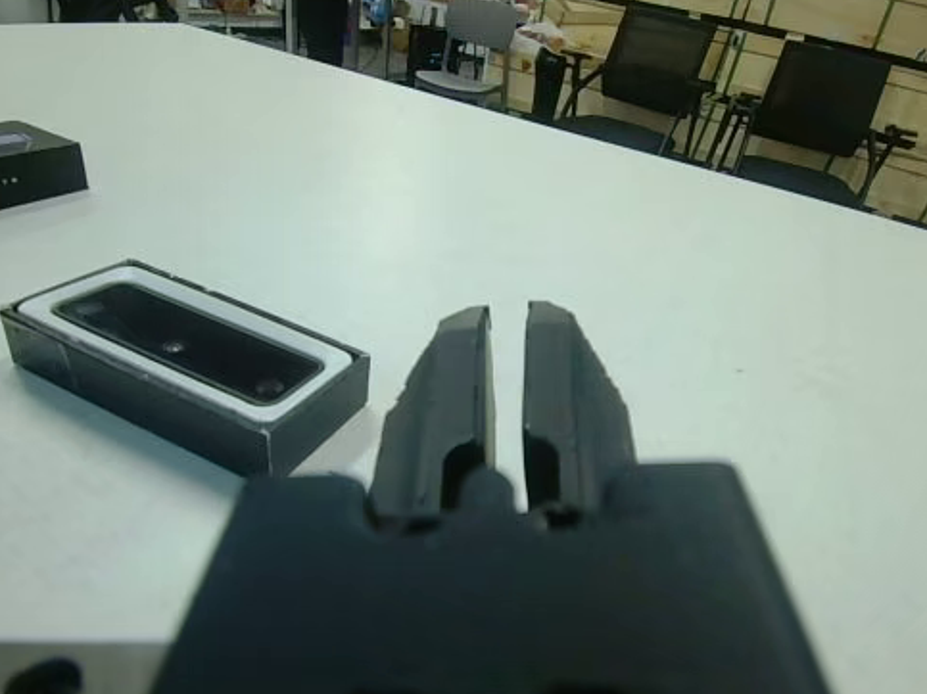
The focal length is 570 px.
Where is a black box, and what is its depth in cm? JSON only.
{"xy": [185, 405], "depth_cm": 16.0}
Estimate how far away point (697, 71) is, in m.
2.636
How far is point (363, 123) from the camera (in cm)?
53.0
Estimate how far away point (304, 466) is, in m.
0.171
